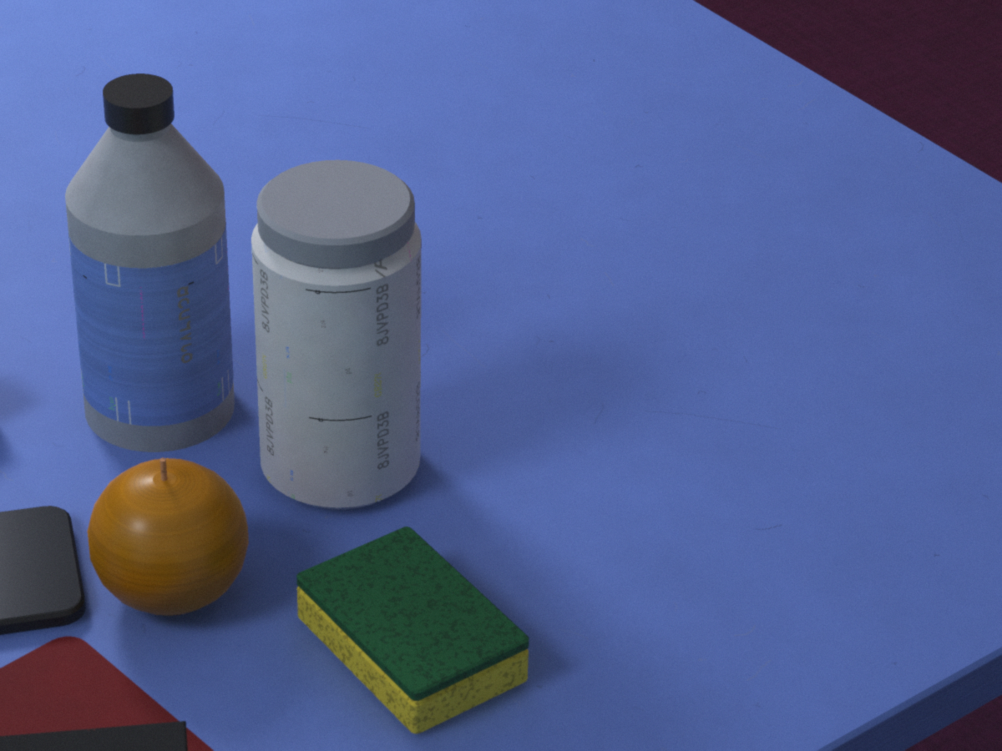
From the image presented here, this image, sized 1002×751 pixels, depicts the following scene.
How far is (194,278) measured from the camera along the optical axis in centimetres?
110.9

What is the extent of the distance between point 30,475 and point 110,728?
26.3 cm

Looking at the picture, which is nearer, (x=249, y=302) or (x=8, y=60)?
(x=249, y=302)

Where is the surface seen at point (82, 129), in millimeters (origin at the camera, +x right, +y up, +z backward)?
(-230, 135, -1386)

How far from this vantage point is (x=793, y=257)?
4.263ft

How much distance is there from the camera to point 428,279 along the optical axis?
4.182ft

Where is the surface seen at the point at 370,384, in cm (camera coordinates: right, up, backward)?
(-5.6, -0.4, -108.1)

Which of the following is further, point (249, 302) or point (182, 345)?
point (249, 302)

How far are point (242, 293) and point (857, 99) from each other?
391mm

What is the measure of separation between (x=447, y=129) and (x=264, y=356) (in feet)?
1.115

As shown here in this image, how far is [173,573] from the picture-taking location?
40.50 inches

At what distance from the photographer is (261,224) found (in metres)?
1.056

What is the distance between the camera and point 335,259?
1.043m

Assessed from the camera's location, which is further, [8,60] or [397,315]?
[8,60]

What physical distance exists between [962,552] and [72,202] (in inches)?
16.49

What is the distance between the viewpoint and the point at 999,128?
111.06 inches

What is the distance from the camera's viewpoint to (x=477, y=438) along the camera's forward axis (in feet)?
3.836
